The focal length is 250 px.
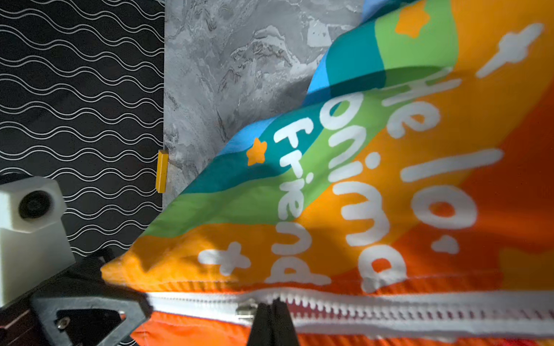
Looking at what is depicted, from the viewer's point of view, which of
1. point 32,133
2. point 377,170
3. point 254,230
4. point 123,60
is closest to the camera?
point 377,170

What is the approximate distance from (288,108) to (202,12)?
0.27 metres

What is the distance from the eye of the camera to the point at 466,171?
0.09 meters

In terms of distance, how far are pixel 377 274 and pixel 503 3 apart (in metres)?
0.10

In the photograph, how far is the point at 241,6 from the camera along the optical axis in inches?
12.30

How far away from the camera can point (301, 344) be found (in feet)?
0.32

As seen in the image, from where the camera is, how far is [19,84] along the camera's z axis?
46.2 cm

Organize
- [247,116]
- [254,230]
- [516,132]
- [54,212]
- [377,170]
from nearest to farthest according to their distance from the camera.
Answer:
[516,132] → [377,170] → [254,230] → [54,212] → [247,116]

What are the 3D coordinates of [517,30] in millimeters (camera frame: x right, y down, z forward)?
(86, -48, 90)

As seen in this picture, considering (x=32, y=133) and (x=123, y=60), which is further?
(x=123, y=60)

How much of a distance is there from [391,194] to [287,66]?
0.625ft

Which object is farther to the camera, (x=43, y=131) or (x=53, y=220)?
(x=43, y=131)

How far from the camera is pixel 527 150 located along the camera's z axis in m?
0.08

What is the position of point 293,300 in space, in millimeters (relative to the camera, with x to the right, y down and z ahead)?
(7, 49, 99)

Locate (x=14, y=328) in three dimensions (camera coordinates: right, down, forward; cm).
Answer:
(-17.1, 9.5, 15.4)

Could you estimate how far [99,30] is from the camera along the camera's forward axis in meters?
0.54

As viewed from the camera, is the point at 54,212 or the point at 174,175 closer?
the point at 54,212

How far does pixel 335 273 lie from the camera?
0.322ft

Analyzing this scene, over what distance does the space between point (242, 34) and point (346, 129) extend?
0.804 feet

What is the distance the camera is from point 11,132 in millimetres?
458

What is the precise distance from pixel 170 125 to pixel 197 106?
0.465 feet

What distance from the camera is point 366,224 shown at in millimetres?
102

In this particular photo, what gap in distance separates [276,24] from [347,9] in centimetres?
9.0
